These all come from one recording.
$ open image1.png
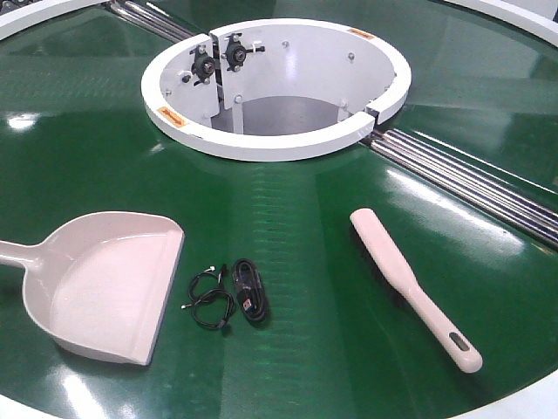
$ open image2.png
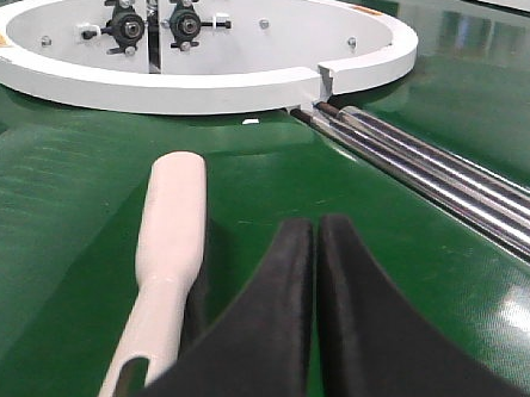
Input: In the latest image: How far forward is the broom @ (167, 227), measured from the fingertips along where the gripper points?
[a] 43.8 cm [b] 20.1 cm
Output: [b]
